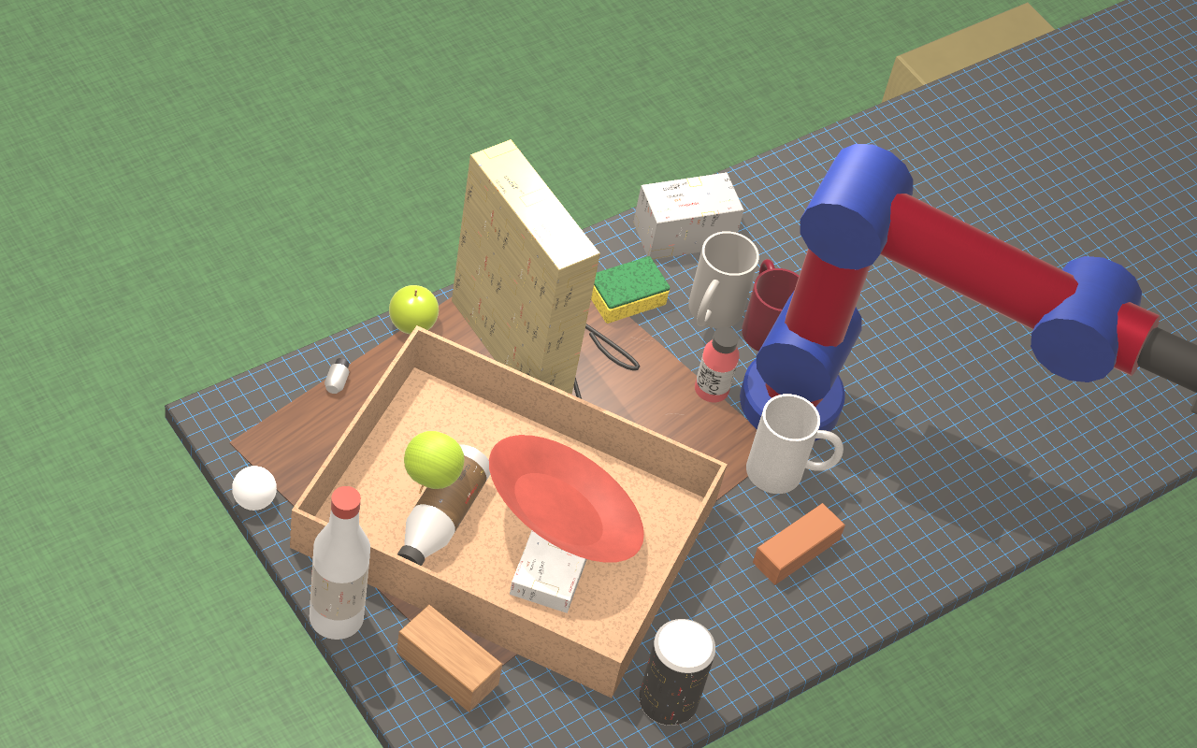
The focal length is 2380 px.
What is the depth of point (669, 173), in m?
4.35
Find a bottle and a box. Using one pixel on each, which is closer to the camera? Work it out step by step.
Bottle: pixel (443, 509), depth ≈ 266.0 cm
Box: pixel (685, 214), depth ≈ 295.6 cm
Comparison: 266.0 < 295.6
Closer to the camera: bottle
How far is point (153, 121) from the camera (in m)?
4.27
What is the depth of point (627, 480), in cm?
278.1
